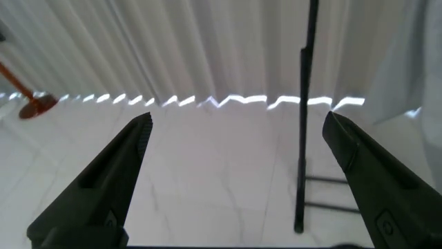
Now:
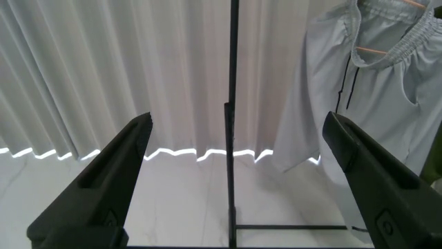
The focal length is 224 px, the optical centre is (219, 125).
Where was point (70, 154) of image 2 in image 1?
[153, 100]
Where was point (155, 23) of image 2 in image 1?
out of view
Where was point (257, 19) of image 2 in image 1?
out of view
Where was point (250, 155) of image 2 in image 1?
[326, 104]
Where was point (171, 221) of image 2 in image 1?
[241, 165]
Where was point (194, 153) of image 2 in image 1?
[264, 101]
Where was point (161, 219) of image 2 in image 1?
[232, 163]
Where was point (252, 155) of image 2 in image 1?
[328, 103]
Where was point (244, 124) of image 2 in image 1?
[323, 69]
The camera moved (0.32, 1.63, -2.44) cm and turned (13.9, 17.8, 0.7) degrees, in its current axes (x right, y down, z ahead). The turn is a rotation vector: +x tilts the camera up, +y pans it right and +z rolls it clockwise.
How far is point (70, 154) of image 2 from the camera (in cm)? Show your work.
Same point in image 1: (153, 100)
Lens distortion: small
Corrected for the turn = (153, 100) rotated by (-13.9, -17.8, -0.7) degrees = (66, 157)
Shift in x = 66 − 70 = -4 px, too small to triangulate
Depth by eye ≈ 164.8 cm
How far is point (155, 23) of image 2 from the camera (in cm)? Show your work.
Same point in image 1: out of view, so can't triangulate
Depth by eye ≈ 121.9 cm
